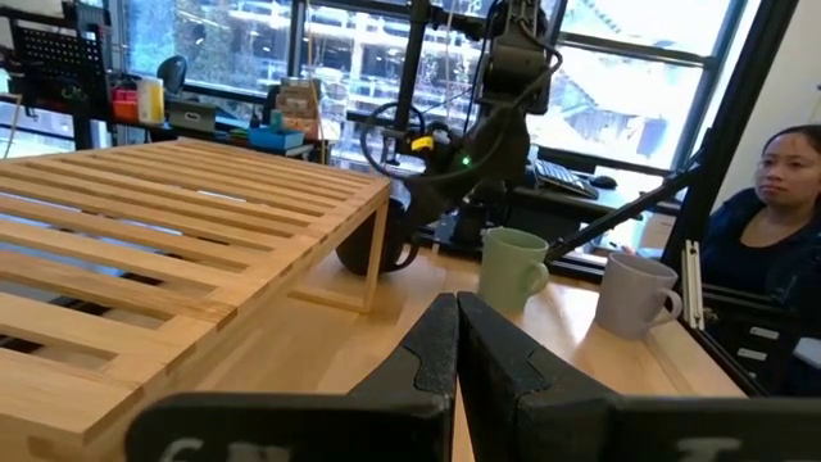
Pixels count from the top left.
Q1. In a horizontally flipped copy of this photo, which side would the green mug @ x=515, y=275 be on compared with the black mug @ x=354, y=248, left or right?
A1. left

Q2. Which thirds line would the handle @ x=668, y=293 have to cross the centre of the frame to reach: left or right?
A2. left

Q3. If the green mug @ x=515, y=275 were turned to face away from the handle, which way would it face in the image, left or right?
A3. left

